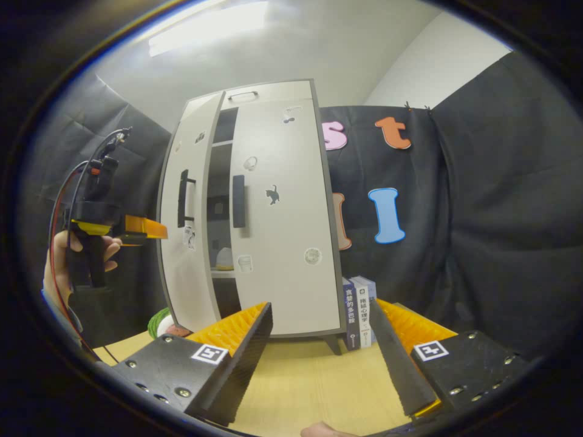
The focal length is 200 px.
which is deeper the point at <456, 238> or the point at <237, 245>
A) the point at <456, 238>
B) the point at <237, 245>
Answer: A
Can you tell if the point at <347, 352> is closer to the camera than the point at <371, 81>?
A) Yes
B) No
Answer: A
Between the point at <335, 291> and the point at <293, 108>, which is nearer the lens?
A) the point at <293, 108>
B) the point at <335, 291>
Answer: B
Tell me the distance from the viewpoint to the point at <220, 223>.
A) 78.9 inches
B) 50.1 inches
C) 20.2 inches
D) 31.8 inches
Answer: D
